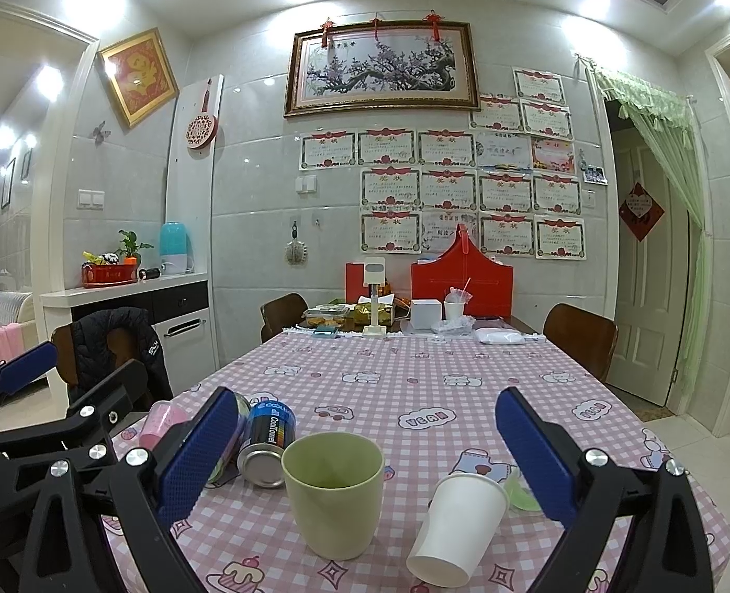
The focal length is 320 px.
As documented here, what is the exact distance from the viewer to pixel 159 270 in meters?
1.491

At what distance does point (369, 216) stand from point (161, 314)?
1074 millimetres

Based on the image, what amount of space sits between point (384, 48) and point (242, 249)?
1312mm

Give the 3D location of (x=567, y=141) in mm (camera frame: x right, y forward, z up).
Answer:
(1014, 1253, 780)

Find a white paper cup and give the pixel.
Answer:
(459, 525)

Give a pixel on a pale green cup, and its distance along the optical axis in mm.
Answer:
[334, 496], 191 mm

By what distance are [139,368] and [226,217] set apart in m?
1.664

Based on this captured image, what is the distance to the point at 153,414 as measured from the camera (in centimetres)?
34.0

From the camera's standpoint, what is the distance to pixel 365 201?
147.0 centimetres

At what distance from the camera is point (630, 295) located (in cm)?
181.2

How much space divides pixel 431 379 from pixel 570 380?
0.310 metres

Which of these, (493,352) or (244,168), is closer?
(493,352)

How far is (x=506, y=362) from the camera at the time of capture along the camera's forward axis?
723 millimetres

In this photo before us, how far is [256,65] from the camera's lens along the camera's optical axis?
145.5 cm

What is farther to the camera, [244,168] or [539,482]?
[244,168]

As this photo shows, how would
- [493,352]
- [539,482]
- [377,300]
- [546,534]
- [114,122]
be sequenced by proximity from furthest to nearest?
[114,122]
[377,300]
[493,352]
[546,534]
[539,482]

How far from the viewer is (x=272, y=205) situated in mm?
1546

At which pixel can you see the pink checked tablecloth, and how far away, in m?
(419, 391), 0.589 m

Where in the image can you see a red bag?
(461,282)

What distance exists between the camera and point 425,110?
136.1 centimetres

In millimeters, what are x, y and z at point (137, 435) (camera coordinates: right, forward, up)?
(-346, 368, -210)
